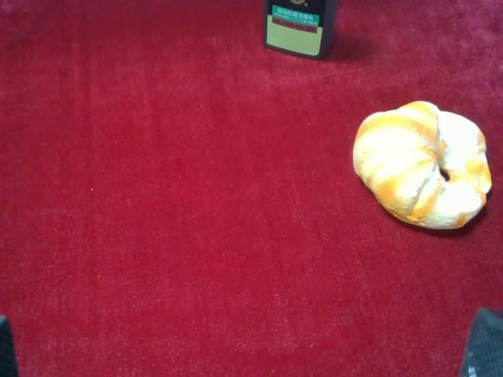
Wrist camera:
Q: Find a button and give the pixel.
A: Not in the image
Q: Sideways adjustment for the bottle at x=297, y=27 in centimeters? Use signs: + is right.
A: 7
